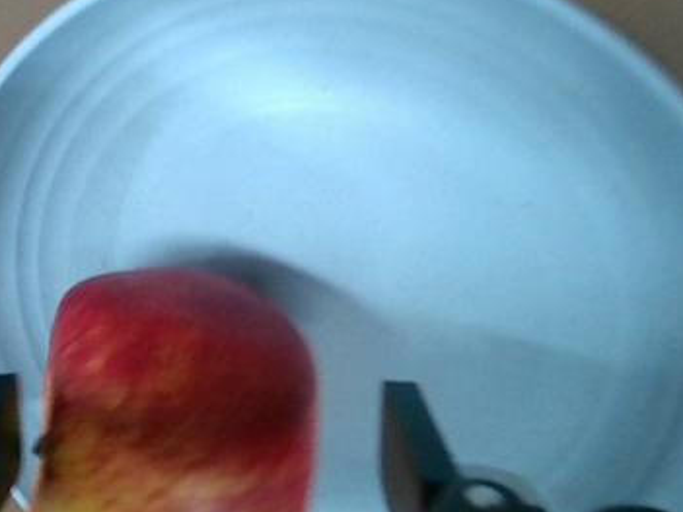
Calculate the end-effector-frame translation, excluding approach, that aligns the gripper with the apple located at (170, 501). Answer in a sentence.
The lateral and vertical move bringing the gripper in line with the apple located at (170, 501) is 0.004 m to the left and 0.001 m down.
If I want the fingers aimed exactly at the light blue plate located at (378, 127), how do I shift them without going forward? Answer in a sentence.
To line the gripper up with the light blue plate located at (378, 127), it should move 0.040 m to the right and 0.066 m up.
How much more forward travel do the fingers need to be level with the light blue plate located at (378, 127)? Answer in a sentence.
The remaining forward travel before the fingers are even with the light blue plate located at (378, 127) is 0.015 m.
What's the depth of the apple located at (170, 501) in this frame? Answer in a sentence.
The apple located at (170, 501) sits 0.139 m from the camera.
